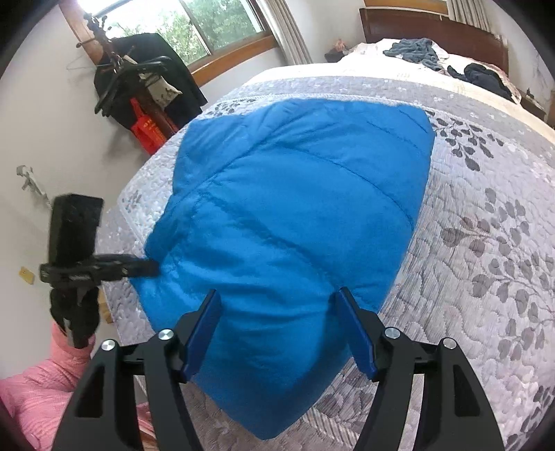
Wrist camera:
Relative to the camera, the point at [436, 350] sits at a depth of 2.4in.
Of the blue jacket located at [295, 215] and the point at [322, 78], the camera is farther from the point at [322, 78].
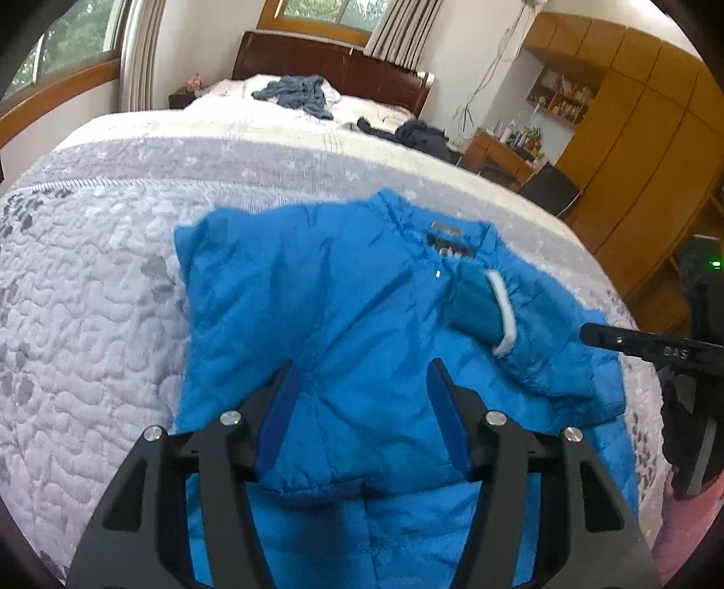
Relative to the camera, the blue jacket located at [353, 317] sits at a depth of 7.2in.
Of the white cuff located at [506, 313] and the point at [455, 123], the camera is farther from the point at [455, 123].
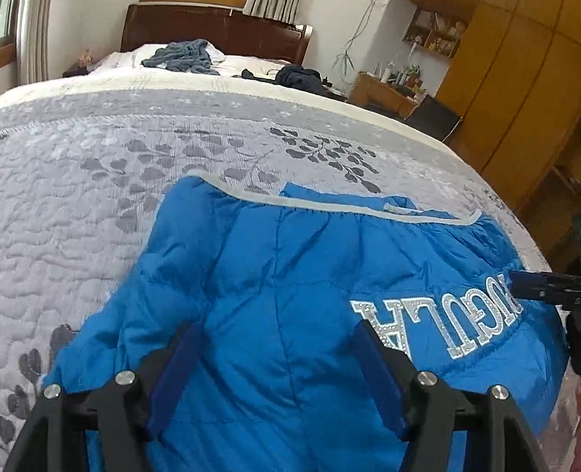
Relative to the camera, the wooden headboard located at [213, 29] sits at a depth of 76.2in.
Of the point at [60, 317] and the point at [338, 69], the camera is farther from the point at [338, 69].
